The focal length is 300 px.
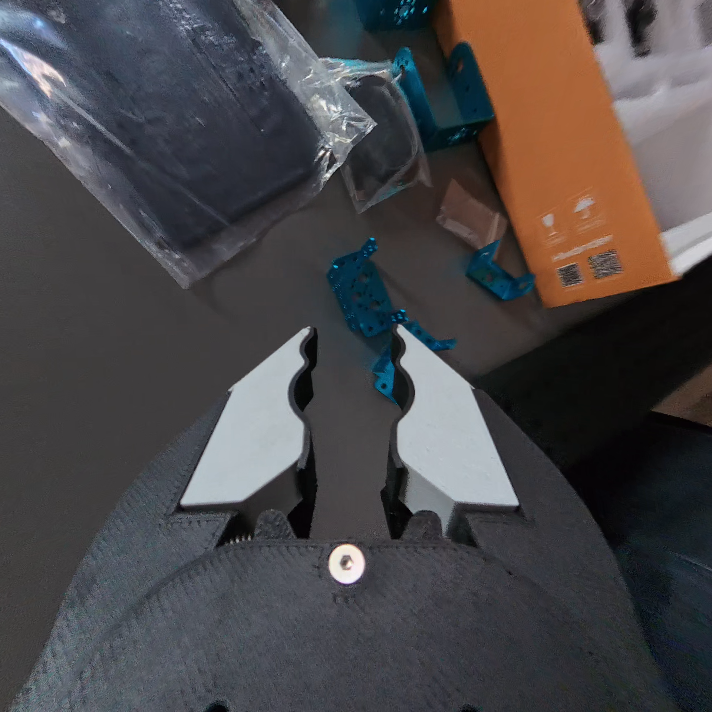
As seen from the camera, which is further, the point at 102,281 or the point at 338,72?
the point at 338,72

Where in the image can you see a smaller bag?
[381,142]

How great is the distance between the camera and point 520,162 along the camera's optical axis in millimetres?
226

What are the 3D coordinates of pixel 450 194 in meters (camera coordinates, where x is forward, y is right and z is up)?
(0.234, 0.074, 0.127)

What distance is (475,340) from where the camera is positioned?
0.242m

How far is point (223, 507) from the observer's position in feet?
0.206

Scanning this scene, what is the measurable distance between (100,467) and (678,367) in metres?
0.468

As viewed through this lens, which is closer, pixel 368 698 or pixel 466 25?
pixel 368 698

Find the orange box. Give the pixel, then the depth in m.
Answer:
(547, 154), 0.209 m

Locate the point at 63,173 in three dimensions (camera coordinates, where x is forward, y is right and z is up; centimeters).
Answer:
(16.0, -15.7, 9.8)

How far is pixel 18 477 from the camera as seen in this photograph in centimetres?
15.2

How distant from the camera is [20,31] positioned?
0.156 meters

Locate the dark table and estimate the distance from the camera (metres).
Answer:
(96,346), 0.163 metres

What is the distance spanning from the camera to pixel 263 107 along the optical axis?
196mm

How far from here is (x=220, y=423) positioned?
0.271 feet

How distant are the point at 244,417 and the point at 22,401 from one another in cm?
15.5

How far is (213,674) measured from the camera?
4.0 centimetres

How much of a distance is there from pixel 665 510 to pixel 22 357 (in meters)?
0.412

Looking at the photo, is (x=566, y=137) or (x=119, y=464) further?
(x=566, y=137)

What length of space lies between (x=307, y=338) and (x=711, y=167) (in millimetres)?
387
